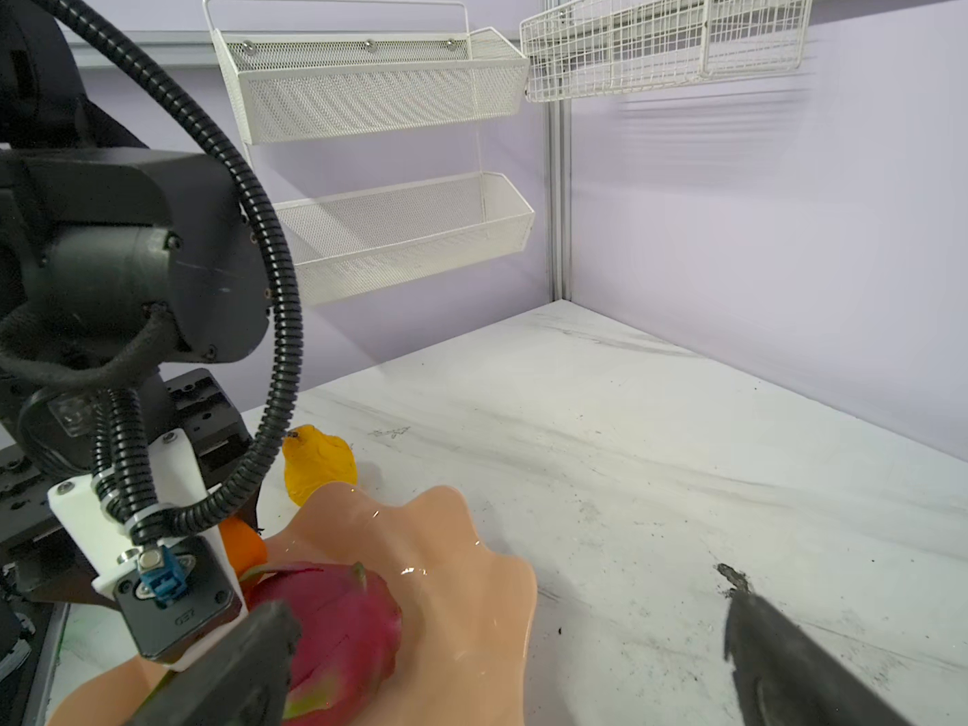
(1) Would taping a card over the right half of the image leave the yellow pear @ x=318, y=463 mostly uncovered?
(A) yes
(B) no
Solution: (A) yes
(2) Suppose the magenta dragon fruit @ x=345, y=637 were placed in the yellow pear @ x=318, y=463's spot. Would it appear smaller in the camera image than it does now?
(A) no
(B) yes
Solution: (B) yes
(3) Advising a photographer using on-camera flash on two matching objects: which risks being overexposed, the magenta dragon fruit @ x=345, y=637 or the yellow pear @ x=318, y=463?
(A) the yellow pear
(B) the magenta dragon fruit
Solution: (B) the magenta dragon fruit
